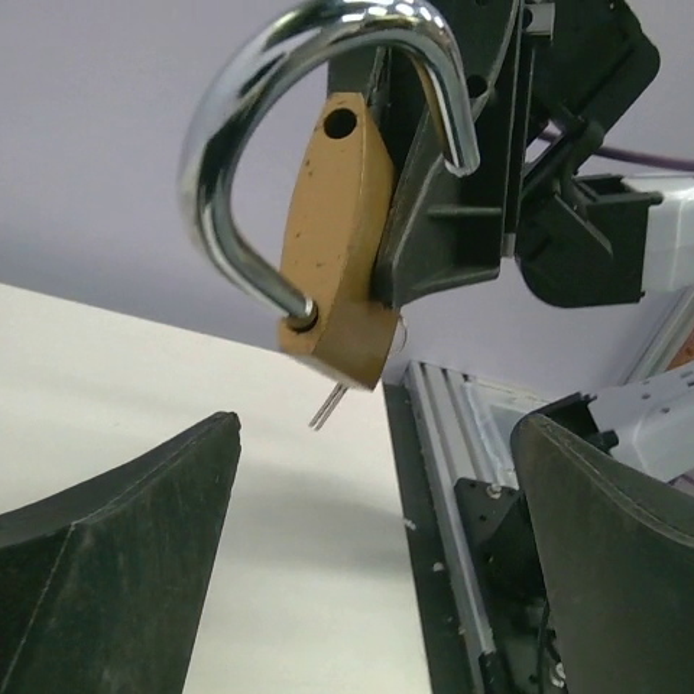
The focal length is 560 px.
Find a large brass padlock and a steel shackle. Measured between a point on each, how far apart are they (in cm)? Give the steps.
Large brass padlock: pixel (340, 198), depth: about 13.1 cm
Steel shackle: pixel (318, 29), depth: about 7.6 cm
Gap across the image: about 0.8 cm
Depth gap = 13.1 - 7.6 = 5.5 cm
Total distance = sqrt(gap across the image^2 + depth gap^2) = sqrt(0.8^2 + 5.5^2) = 5.6 cm
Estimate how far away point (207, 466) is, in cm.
12.3
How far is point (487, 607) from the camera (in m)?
0.409
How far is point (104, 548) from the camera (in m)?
0.079
